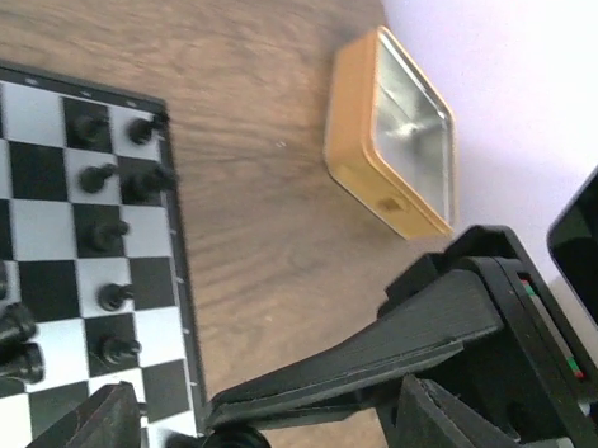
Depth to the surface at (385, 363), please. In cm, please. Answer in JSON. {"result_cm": 12.5}
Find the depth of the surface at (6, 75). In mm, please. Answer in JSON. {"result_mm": 253}
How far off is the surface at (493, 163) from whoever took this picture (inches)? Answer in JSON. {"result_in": 28.6}
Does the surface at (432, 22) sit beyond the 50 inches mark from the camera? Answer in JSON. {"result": false}
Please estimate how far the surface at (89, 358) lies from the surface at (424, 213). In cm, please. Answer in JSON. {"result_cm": 39.1}
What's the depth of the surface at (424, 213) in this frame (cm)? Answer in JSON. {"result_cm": 54.7}
